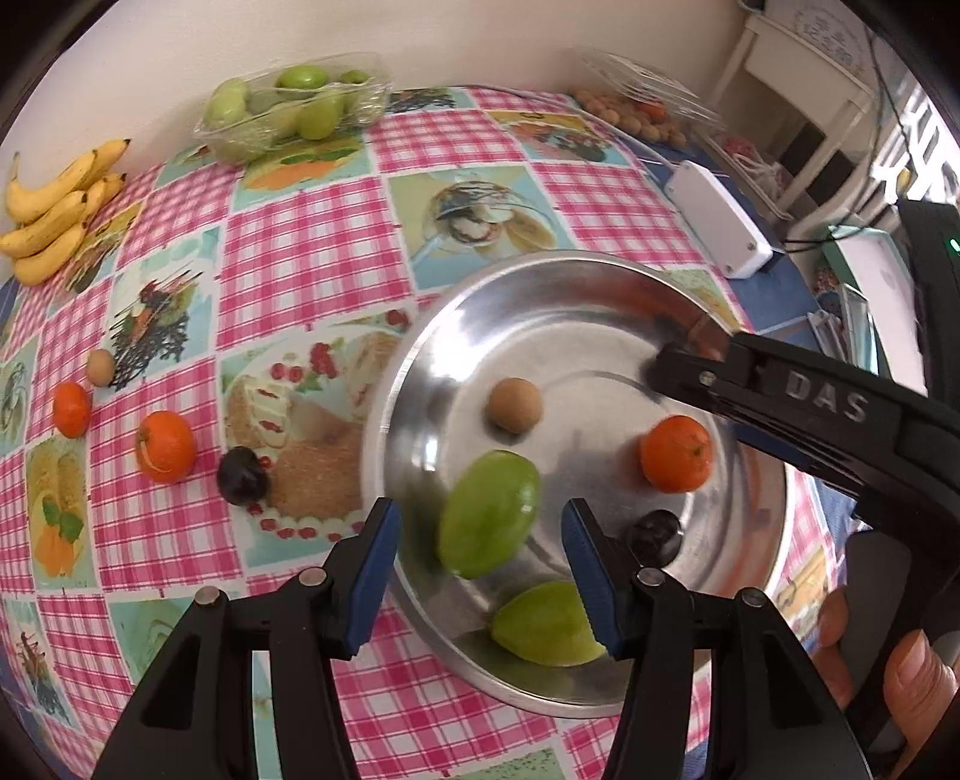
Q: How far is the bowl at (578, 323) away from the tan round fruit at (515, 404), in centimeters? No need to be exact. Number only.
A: 7
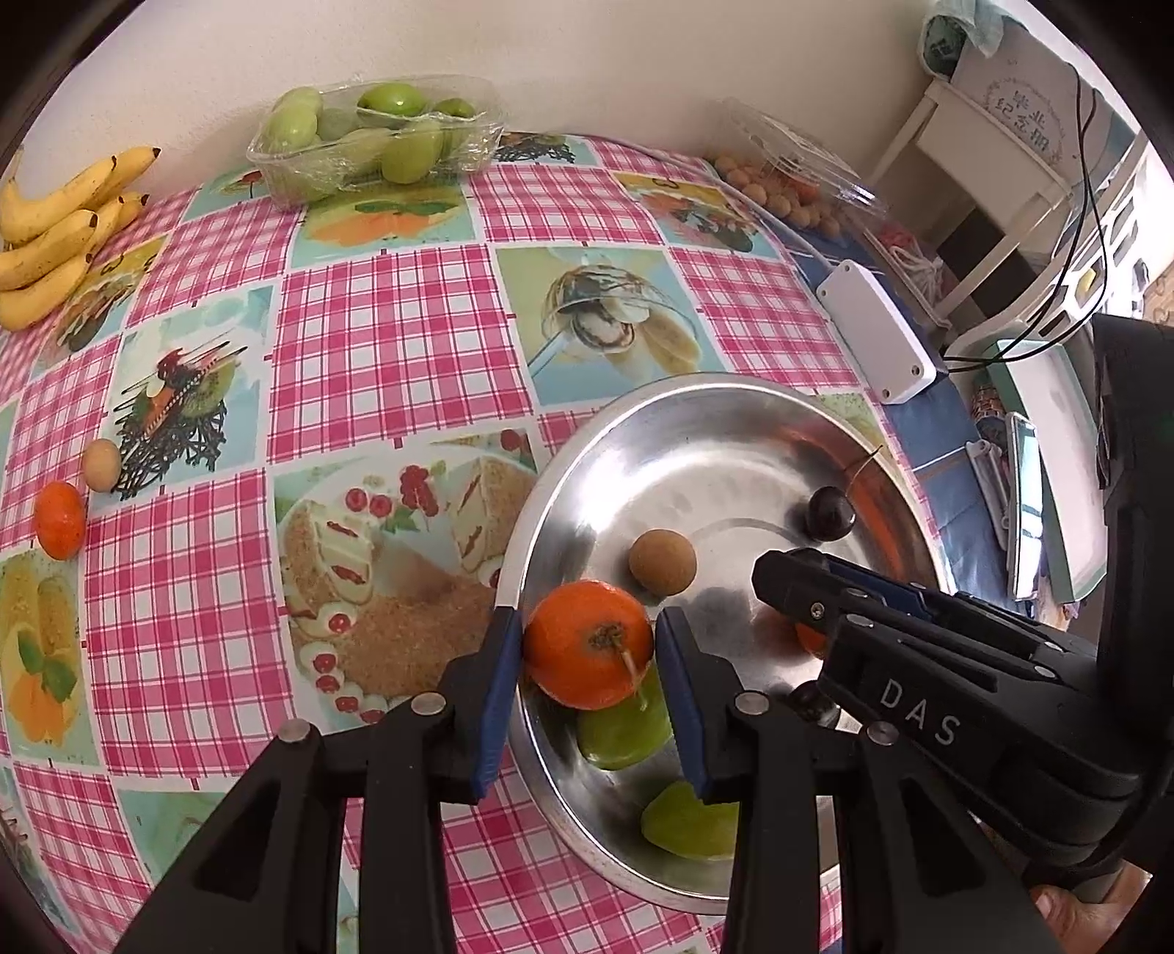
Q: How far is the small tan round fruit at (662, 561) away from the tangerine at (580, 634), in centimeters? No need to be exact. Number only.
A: 7
